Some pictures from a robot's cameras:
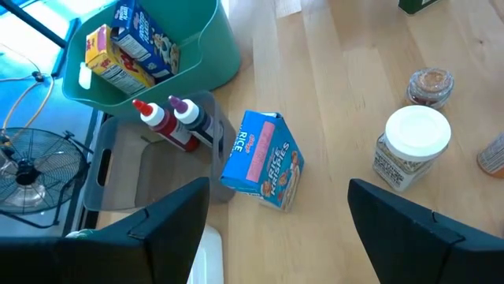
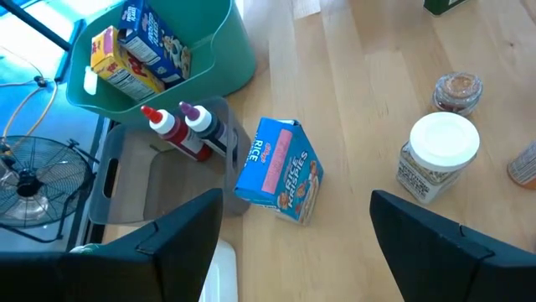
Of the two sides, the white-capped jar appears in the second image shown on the right.
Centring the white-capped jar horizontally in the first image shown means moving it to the left.
